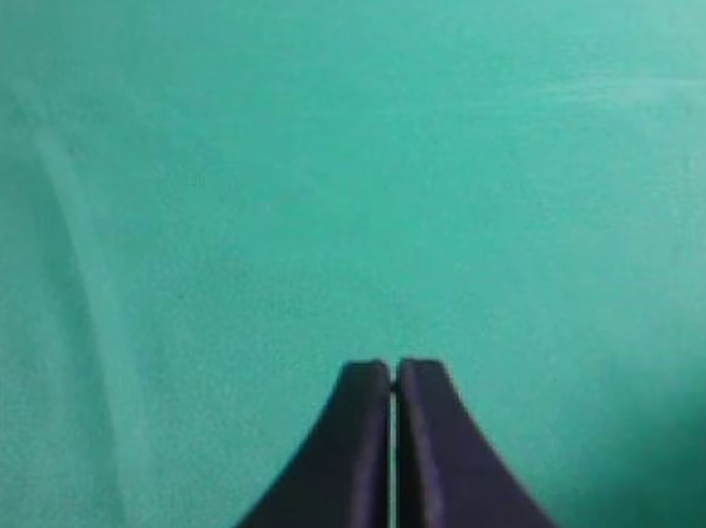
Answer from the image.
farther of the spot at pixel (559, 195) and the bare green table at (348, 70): bare green table at (348, 70)
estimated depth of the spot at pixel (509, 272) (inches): 12.2
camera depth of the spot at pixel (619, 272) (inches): 12.1
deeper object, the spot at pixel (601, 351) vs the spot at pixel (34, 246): spot at pixel (34, 246)
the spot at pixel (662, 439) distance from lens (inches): 10.4
